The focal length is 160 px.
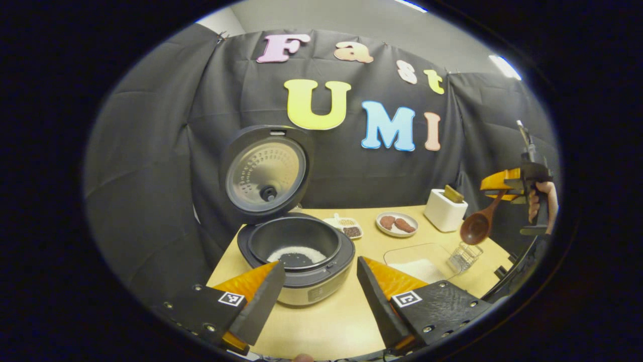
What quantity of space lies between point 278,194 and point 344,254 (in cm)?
24.6

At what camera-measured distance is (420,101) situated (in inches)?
29.82

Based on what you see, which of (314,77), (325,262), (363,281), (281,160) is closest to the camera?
(363,281)

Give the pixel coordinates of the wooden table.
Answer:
(346, 322)

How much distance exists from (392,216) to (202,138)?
1.077 meters

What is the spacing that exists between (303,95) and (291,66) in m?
0.240

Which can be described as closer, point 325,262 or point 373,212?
point 325,262

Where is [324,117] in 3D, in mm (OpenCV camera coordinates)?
(9, -388, 733)

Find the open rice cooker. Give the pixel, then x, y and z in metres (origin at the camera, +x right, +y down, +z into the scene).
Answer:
(297, 261), at (-0.069, 0.229, 0.383)

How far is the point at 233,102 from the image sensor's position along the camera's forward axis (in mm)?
624

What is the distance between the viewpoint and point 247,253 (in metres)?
0.286

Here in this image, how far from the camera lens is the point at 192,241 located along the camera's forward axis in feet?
1.918

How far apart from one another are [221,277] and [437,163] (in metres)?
1.318

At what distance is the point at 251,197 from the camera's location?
1.210 feet

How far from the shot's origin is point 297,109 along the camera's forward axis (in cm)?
70.3

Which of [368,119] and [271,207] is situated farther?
[368,119]

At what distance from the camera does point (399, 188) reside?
0.894 m

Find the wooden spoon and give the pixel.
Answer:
[477, 227]

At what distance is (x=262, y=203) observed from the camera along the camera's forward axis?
397 millimetres

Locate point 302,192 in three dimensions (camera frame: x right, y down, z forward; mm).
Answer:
(-60, 21, 471)
